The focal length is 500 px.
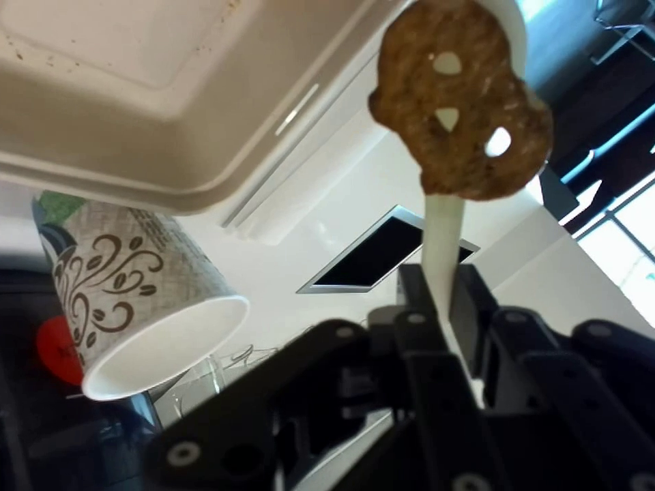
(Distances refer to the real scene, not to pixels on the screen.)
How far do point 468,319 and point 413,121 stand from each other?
58mm

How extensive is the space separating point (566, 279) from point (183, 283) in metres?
1.23

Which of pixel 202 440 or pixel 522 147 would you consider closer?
pixel 202 440

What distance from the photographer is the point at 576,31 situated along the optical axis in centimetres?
229.2

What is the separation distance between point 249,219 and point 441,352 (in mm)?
355

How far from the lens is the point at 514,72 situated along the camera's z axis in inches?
5.42

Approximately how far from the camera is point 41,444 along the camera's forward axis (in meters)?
0.26

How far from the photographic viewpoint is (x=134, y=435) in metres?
0.31

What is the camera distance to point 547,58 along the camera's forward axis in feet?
7.75

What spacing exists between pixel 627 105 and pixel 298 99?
9.664 feet

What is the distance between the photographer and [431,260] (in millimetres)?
166

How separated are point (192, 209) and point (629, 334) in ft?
0.71

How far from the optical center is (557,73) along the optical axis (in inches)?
100.41

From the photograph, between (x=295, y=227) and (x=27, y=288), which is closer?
(x=27, y=288)

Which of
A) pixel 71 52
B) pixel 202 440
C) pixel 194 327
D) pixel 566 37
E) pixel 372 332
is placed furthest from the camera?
pixel 566 37

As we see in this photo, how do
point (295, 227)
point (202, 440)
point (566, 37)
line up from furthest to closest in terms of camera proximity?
1. point (566, 37)
2. point (295, 227)
3. point (202, 440)

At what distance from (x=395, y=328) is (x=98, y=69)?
0.20 m

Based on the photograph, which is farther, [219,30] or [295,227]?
[295,227]

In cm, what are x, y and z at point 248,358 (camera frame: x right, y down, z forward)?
(-13.0, 18.7, 83.3)

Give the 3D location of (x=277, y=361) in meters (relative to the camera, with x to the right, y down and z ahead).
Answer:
(-0.011, 0.025, 0.108)

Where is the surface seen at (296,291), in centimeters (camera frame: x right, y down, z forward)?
(-4.2, 6.3, 68.8)

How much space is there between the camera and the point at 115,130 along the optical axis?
0.831ft

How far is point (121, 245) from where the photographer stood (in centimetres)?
25.3
